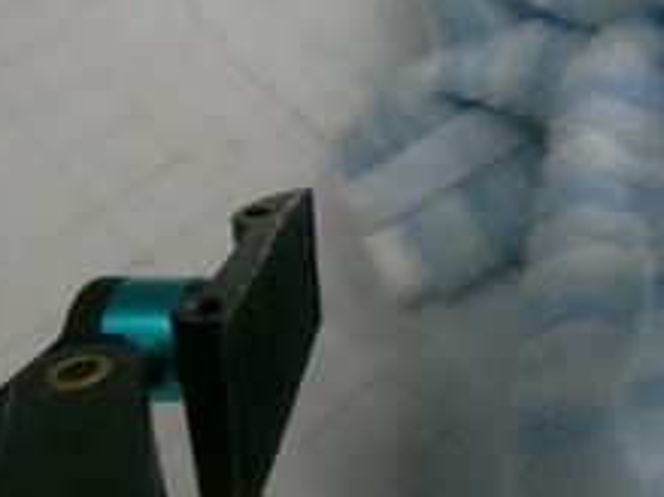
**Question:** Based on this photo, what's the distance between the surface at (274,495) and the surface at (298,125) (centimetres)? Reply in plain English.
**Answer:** ~9.8 cm

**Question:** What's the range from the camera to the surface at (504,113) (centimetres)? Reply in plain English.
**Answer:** That's 16.3 cm.

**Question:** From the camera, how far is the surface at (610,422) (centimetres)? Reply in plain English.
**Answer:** 9.9 cm.

